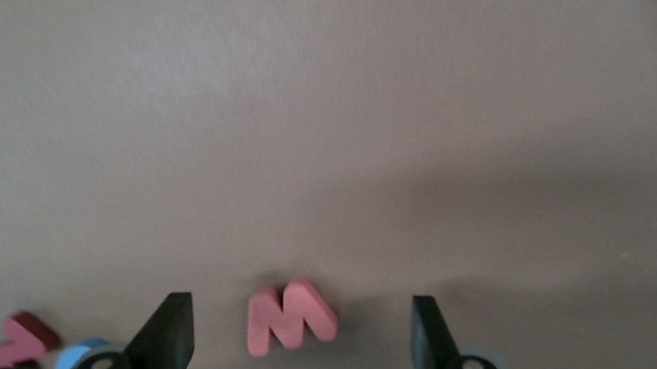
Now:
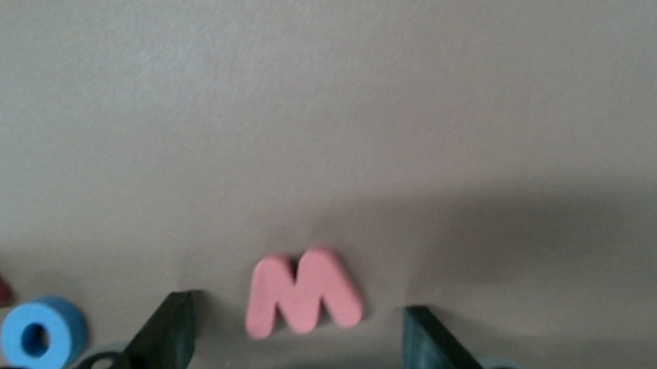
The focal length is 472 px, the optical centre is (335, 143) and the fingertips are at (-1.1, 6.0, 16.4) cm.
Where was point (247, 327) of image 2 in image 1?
[248, 348]
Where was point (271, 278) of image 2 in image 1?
[263, 308]
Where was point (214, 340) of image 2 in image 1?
[225, 359]
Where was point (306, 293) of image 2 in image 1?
[291, 317]
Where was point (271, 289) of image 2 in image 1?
[264, 316]
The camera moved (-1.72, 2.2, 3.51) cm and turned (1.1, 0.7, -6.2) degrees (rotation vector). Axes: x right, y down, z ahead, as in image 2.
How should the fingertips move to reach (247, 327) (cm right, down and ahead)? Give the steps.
In image 1: (248, 348)
Lens distortion: small
Corrected for the turn = (248, 348) rotated by (-1.1, -0.7, 6.2) degrees = (219, 348)
Disparity in x = 219 - 247 = -28 px
Pixels from centre = 219 - 335 = -116 px
Depth = (focal length * move right - pixels from centre * move ahead) / disparity = (472 * (-1.72) - (-116) * 3.51) / (-28) = (-811.84 - (-407.16)) / (-28) = -404.68 / (-28) = 14.5 cm
Right of the camera = (x - centre x) * depth / focal length = (247 - 335) * 14.5 / 472 = -2.7 cm
Down from the camera = (y - centre y) * depth / focal length = (327 - 143) * 14.5 / 472 = 5.7 cm
From the fingertips = (right, down, depth) - fingertips = (-2.7, 5.7, 14.5) - (-1.1, 6.0, 16.4) = (-1.6, -0.3, -1.9) cm
Between the fingers? yes
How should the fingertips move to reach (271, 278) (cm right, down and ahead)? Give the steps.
In image 1: (263, 308)
Lens distortion: small
Corrected for the turn = (263, 308) rotated by (-1.1, -0.7, 6.2) degrees = (239, 309)
Disparity in x = 239 - 271 = -32 px
Pixels from centre = 239 - 335 = -96 px
Depth = (focal length * move right - pixels from centre * move ahead) / disparity = (472 * (-1.72) - (-96) * 3.51) / (-32) = (-811.84 - (-336.96)) / (-32) = -474.88 / (-32) = 14.8 cm
Right of the camera = (x - centre x) * depth / focal length = (271 - 335) * 14.8 / 472 = -2.0 cm
Down from the camera = (y - centre y) * depth / focal length = (278 - 143) * 14.8 / 472 = 4.2 cm
From the fingertips = (right, down, depth) - fingertips = (-2.0, 4.2, 14.8) - (-1.1, 6.0, 16.4) = (-0.9, -1.8, -1.6) cm
Between the fingers? no
